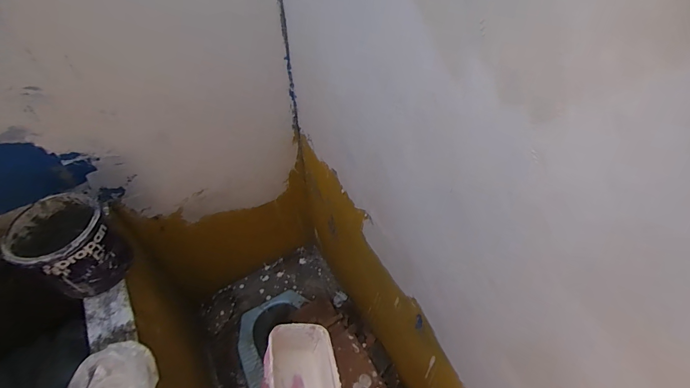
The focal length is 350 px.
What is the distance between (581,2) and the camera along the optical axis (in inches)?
12.69

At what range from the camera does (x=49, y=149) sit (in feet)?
2.830

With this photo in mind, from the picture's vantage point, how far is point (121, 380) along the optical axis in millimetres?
707

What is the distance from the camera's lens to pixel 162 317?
0.995m

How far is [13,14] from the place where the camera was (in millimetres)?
697

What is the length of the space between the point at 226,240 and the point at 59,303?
53.5 centimetres

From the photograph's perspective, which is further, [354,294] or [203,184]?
[354,294]

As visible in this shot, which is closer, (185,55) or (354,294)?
(185,55)

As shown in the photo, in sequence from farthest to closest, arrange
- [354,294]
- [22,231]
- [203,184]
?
[354,294] → [203,184] → [22,231]

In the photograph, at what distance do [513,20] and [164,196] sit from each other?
1.087 metres

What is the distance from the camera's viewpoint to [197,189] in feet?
3.885

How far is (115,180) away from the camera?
1.002 m

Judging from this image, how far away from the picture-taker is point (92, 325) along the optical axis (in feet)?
2.672

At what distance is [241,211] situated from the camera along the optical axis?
1381 millimetres

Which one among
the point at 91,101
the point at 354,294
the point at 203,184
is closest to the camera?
the point at 91,101

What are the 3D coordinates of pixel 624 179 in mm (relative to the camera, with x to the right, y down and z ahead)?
(289, -15, 356)

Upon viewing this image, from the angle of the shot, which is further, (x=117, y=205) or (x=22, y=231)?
(x=117, y=205)

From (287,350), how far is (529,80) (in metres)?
0.576

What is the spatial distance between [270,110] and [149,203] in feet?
1.710

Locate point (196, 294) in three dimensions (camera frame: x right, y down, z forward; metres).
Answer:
(-0.614, 0.414, 1.471)

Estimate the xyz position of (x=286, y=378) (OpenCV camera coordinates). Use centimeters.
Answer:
(-10.2, 32.5, 62.9)

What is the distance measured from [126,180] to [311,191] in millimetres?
655

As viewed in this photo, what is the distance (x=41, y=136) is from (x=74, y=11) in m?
0.305
